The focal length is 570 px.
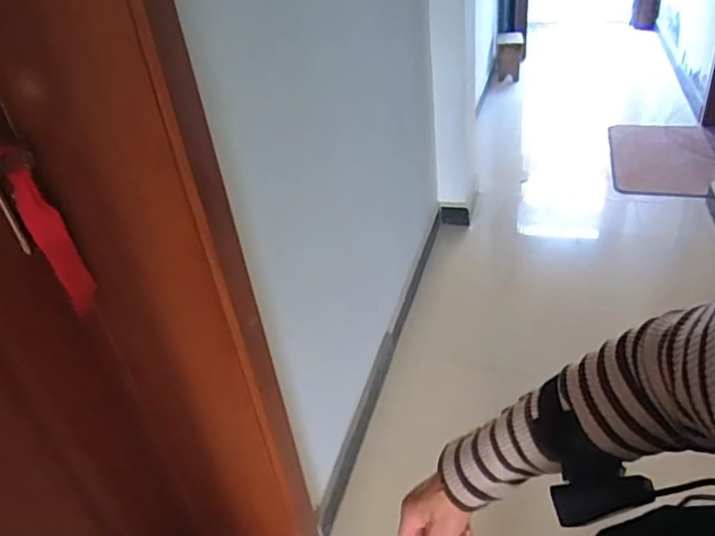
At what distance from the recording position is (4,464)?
801 mm

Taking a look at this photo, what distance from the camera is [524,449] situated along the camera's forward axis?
43.7 centimetres

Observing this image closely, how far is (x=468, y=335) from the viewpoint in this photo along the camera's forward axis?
2.069 metres

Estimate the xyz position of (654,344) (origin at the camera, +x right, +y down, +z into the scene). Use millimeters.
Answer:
(185, 48, 342)

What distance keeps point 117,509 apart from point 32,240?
490mm

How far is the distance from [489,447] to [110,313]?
0.642m

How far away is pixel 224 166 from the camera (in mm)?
2748

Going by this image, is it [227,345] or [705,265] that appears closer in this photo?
[227,345]

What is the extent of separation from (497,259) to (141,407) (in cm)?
149.4

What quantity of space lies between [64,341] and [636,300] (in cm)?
177.9

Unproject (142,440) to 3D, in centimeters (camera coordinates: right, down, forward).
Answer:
(-35.7, 28.9, 100.2)

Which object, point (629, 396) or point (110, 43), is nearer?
point (629, 396)

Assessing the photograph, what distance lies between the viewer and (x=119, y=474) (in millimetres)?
975

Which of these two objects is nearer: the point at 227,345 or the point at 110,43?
the point at 110,43

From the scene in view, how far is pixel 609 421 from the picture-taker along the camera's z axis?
0.382 metres

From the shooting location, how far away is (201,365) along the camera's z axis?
89.0 centimetres

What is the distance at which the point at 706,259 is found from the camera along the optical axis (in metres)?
1.912

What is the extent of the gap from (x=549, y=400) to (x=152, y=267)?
1.928ft

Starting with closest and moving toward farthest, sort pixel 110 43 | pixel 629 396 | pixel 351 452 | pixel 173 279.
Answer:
pixel 629 396 → pixel 110 43 → pixel 173 279 → pixel 351 452

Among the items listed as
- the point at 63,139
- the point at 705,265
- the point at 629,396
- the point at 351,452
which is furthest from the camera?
the point at 705,265

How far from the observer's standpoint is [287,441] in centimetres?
101.5

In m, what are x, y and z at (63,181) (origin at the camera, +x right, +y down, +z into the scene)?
(-0.377, -0.113, 0.766)

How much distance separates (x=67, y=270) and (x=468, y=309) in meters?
1.535
